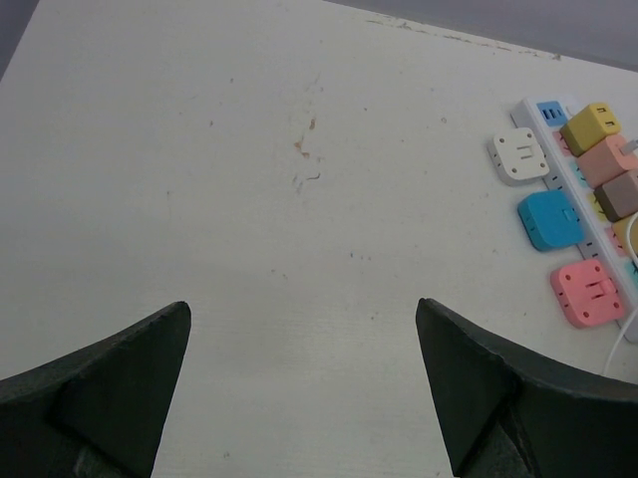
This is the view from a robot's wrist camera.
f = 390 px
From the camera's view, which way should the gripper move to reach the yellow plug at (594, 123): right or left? Right.
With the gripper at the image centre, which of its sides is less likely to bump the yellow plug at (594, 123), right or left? Left.
